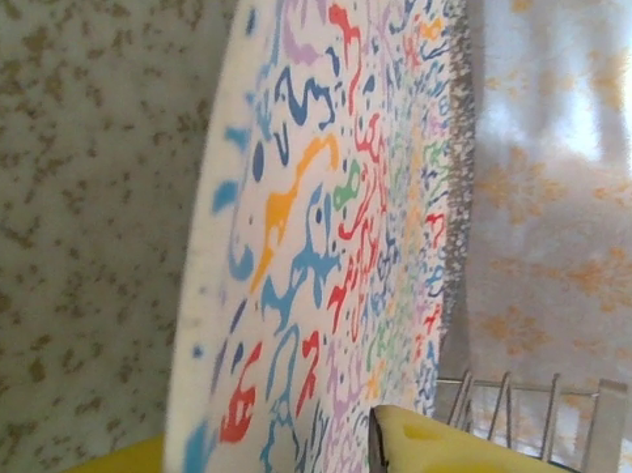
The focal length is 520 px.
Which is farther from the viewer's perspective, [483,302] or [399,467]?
[483,302]

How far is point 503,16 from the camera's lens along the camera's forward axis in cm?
27.0

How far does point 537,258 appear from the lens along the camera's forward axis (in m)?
0.362

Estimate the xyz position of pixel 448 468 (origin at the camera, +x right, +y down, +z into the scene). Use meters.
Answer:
(0.018, 0.032, 0.070)

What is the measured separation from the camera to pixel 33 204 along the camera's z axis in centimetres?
8.3

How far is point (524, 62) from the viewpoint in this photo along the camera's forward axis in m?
0.281

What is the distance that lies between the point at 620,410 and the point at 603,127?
157mm

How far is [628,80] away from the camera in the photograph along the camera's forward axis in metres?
0.264

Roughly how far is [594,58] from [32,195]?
10.83 inches

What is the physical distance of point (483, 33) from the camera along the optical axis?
0.281 metres

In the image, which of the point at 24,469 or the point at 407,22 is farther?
the point at 407,22

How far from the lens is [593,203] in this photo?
0.316 m

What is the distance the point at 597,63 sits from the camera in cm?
26.5

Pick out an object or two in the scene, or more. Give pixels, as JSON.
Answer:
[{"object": "floral plate", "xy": [325, 255]}]

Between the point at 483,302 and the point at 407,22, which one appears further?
the point at 483,302

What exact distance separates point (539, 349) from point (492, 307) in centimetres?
5.5

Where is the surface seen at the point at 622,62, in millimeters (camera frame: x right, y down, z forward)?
(153, -88, 260)

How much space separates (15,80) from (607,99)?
0.285 meters
